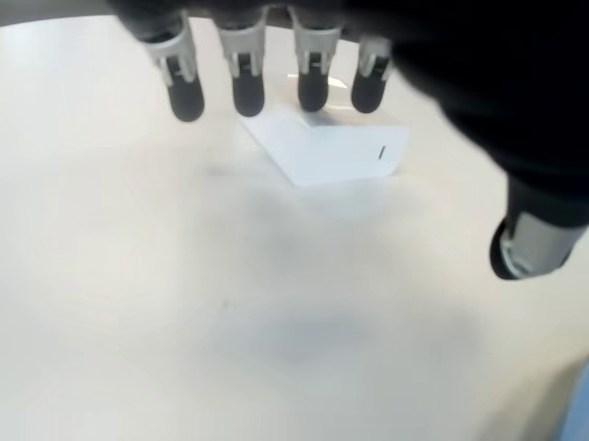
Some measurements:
What's the camera's distance to the spot at (x=63, y=419)? Roughly is fine.
0.07 meters
Guess how far the spot at (x=153, y=425) is from the lens. Roughly is fine.
0.08 meters
What's the depth of the spot at (x=133, y=423) in this frame? Roughly is fine.
0.08 meters
What's the straight distance from the spot at (x=133, y=423) over to the spot at (x=63, y=419)? Roughly is fine.
0.02 meters
